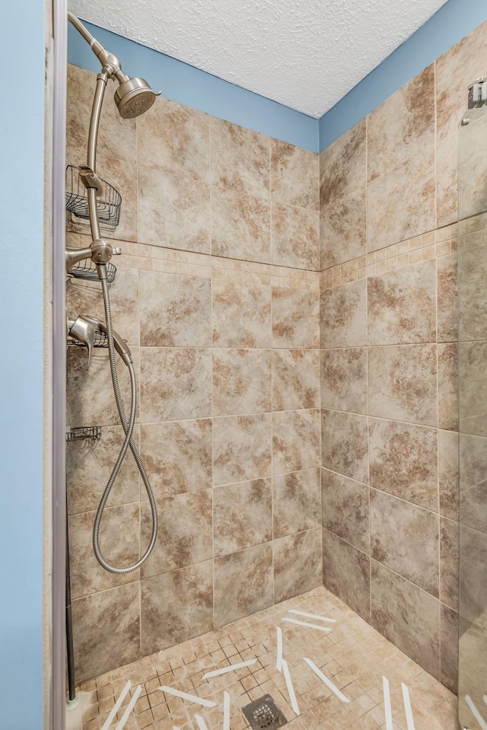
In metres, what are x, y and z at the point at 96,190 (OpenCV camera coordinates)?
(-0.45, -0.54, 1.06)

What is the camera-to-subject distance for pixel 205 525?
142 cm

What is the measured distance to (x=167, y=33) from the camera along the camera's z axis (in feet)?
4.13

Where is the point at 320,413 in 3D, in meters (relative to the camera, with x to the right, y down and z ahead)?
(0.39, 0.25, 1.74)

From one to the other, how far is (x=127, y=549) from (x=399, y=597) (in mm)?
1047

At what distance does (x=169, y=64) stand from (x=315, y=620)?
2.37 meters

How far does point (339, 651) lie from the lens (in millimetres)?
1303

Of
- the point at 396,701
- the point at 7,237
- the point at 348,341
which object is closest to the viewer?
the point at 7,237

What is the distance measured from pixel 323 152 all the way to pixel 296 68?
1.23 ft

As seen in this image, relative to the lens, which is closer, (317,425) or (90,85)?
(90,85)

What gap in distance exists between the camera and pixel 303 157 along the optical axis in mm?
1694

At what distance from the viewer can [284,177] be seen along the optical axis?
1.64 metres

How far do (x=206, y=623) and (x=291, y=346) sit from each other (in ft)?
4.06

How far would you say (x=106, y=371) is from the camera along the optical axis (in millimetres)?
1251

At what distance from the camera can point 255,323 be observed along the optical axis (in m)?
1.55

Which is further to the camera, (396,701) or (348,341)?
(348,341)

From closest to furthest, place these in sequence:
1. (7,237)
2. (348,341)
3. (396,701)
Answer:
(7,237) → (396,701) → (348,341)

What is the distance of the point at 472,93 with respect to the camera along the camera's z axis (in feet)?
3.06

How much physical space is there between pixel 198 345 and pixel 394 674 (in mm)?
1385

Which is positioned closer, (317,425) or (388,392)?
(388,392)

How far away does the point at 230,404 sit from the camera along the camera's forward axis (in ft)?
4.88

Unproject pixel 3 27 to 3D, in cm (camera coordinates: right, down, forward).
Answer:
(-30, -42, 43)

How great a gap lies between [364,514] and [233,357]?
34.4 inches
